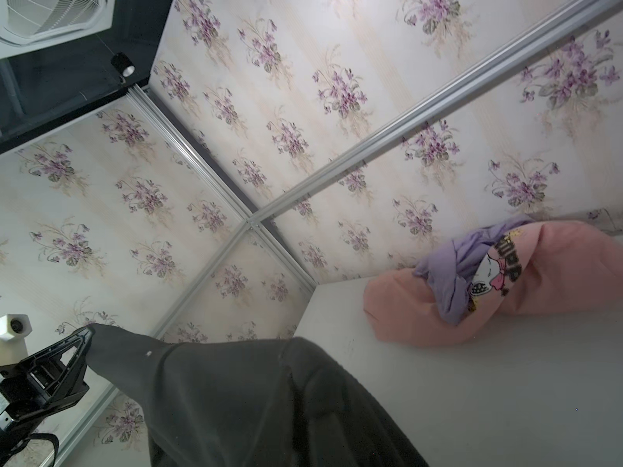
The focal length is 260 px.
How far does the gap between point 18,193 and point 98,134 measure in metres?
0.249

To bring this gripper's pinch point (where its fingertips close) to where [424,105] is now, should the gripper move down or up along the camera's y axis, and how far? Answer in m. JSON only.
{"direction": "up", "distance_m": 0.279}

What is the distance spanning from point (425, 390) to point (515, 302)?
229 millimetres

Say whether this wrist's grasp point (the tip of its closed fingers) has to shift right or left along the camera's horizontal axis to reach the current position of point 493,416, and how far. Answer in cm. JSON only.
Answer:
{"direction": "right", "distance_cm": 30.0}

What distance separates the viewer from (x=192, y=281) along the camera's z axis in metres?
0.811

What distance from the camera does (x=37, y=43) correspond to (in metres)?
1.730

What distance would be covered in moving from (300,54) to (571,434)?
2.608 feet

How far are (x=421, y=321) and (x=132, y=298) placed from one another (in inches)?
29.81

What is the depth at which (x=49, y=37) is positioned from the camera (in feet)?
5.822

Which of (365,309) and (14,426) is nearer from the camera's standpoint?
(14,426)

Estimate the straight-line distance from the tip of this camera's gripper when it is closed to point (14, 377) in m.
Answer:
0.419

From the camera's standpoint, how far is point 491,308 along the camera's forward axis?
1.614ft

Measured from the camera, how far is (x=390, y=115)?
0.618 metres

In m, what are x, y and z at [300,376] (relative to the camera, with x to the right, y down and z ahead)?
(-0.004, 0.044, 0.087)

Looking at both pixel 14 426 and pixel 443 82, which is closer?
pixel 14 426

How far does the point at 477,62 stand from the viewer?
49.3 centimetres

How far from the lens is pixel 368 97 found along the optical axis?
2.015 feet

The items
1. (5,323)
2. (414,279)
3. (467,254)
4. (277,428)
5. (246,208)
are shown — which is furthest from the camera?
(246,208)

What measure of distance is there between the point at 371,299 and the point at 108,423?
71.8 cm

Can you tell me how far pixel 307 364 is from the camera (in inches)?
3.53

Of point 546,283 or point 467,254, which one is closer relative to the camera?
point 546,283

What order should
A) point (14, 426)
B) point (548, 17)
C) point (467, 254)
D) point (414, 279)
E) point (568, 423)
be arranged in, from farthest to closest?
point (414, 279)
point (467, 254)
point (548, 17)
point (568, 423)
point (14, 426)

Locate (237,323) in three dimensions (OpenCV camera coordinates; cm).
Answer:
(-26.2, 29.6, 90.5)

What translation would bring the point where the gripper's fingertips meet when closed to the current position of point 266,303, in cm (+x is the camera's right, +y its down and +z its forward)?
(-16.7, 20.2, 90.6)

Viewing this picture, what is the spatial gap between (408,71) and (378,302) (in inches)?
19.79

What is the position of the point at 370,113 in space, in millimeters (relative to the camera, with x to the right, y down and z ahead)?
(139, -269, 637)

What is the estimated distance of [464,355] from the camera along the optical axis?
0.539m
